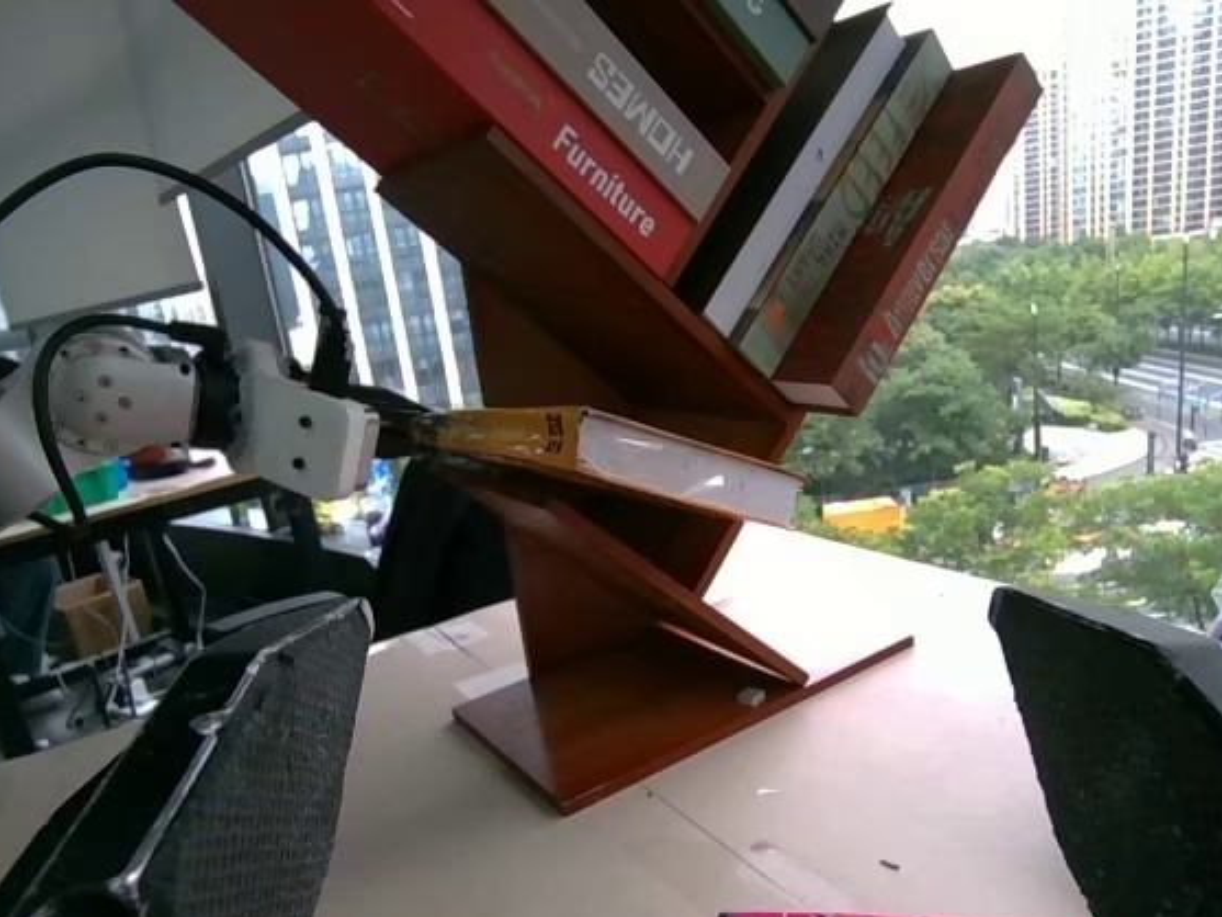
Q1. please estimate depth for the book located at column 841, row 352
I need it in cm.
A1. The book located at column 841, row 352 is at a depth of 42.7 centimetres.

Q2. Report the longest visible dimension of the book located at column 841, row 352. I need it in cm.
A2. The actual length of the book located at column 841, row 352 is close to 22.0 centimetres.

